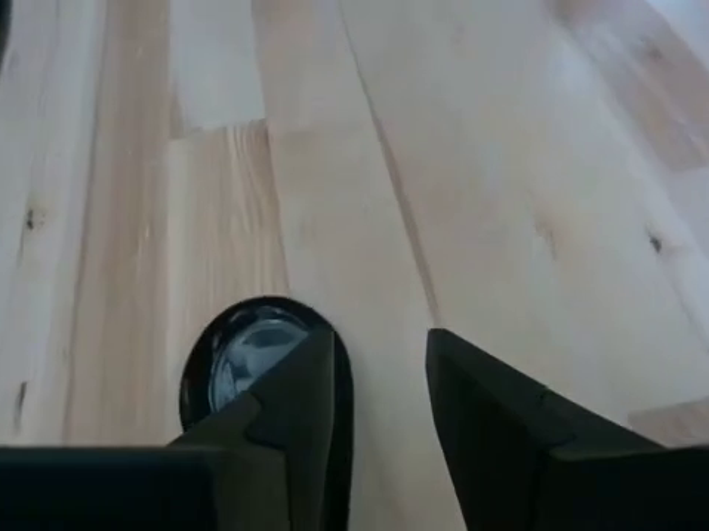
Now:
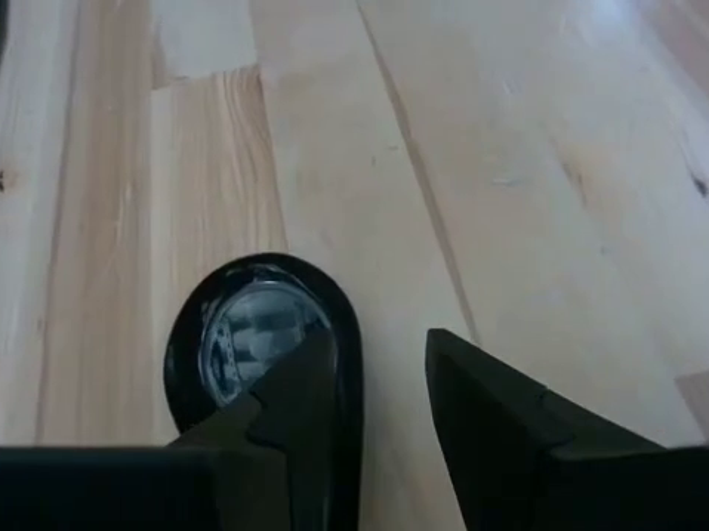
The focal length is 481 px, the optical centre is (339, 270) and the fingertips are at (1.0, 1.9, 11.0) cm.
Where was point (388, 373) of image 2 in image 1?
[375, 403]
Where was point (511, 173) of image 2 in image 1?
[489, 229]
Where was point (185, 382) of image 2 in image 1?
[197, 410]
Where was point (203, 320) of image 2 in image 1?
[213, 355]
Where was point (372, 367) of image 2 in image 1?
[361, 398]
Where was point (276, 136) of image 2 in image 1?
[280, 187]
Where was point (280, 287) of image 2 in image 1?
[281, 325]
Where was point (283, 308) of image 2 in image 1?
[283, 344]
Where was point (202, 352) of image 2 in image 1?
[211, 384]
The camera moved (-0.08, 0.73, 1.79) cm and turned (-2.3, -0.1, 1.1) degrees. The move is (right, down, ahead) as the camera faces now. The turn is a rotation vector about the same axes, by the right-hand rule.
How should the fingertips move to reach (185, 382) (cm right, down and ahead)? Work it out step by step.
Match in image 1: (197, 410)
Lens distortion: small
Without the rotation = (197, 410) rotated by (2.3, 0.1, -1.1) degrees = (202, 392)
Parallax in x = 202 - 185 = 17 px
Pixels from centre = 202 - 339 = -137 px
Depth = (focal length * move right - pixels from centre * move ahead) / parallax = (481 * (-0.08) - (-137) * 1.79) / 17 = (-38.48 - (-245.23)) / 17 = 206.75 / 17 = 12.2 cm
Right of the camera = (x - centre x) * depth / focal length = (185 - 339) * 12.2 / 481 = -3.9 cm
Down from the camera = (y - centre y) * depth / focal length = (382 - 270) * 12.2 / 481 = 2.8 cm
Offset = (right, down, depth) - fingertips = (-3.9, 2.8, 12.2) - (1.0, 1.9, 11.0) = (-4.9, 0.9, 1.2) cm
Between the fingers? maybe
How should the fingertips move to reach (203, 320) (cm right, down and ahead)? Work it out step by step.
Match in image 1: (213, 355)
Lens distortion: small
Without the rotation = (213, 355) rotated by (2.3, 0.1, -1.1) degrees = (216, 338)
Parallax in y = 338 - 320 = 18 px
Pixels from centre = 338 - 270 = 68 px
Depth = (focal length * move down - pixels from centre * move ahead) / parallax = (481 * 0.73 - 68 * 1.79) / 18 = (351.13 - 121.72) / 18 = 229.41 / 18 = 12.7 cm
Right of the camera = (x - centre x) * depth / focal length = (203 - 339) * 12.7 / 481 = -3.6 cm
Down from the camera = (y - centre y) * depth / focal length = (320 - 270) * 12.7 / 481 = 1.3 cm
Offset = (right, down, depth) - fingertips = (-3.6, 1.3, 12.7) - (1.0, 1.9, 11.0) = (-4.6, -0.6, 1.7) cm
Between the fingers? no
